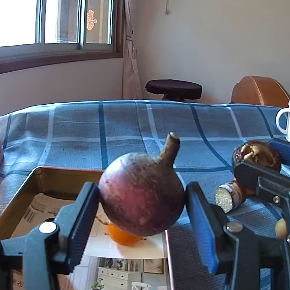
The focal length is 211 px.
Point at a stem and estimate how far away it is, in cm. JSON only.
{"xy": [169, 150], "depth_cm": 11.5}
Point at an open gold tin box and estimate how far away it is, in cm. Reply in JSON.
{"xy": [24, 194], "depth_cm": 19.7}
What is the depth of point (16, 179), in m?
0.266
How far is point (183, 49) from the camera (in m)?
2.391
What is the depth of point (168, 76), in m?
2.567
